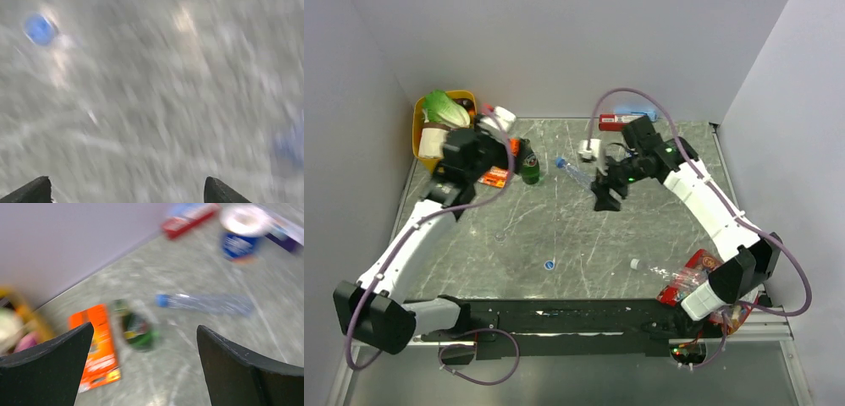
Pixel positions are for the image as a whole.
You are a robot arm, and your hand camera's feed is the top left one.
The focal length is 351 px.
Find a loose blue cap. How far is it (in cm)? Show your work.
Pixel: (36, 28)
Edge pixels: (25, 20), (53, 39)
Span in the image = √((53 - 25)² + (39 - 20)²) = 34 px
Real span ≈ 3.6 cm
Distance from the camera = focal length · real span / span in the image = 351 · 3.6 / 34 = 37.2 cm
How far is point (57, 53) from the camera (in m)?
0.375
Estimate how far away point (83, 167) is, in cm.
38.5
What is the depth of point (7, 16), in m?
0.374
